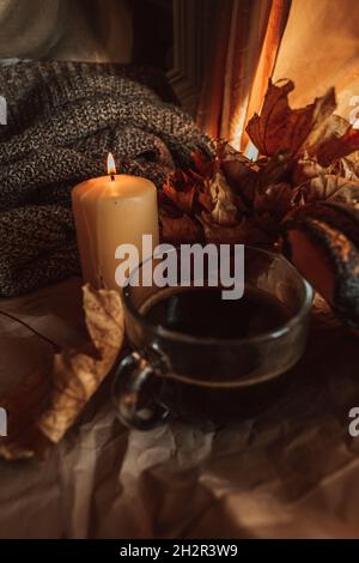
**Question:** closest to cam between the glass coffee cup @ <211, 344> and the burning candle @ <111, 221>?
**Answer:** the glass coffee cup

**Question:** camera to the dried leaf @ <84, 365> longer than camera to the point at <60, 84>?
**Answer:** nope

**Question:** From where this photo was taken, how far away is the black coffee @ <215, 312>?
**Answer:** 44.2 cm

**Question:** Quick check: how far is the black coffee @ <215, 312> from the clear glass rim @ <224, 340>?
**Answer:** 5.6 cm

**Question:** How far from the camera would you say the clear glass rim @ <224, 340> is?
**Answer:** 38.8 cm

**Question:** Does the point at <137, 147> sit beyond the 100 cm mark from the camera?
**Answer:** nope

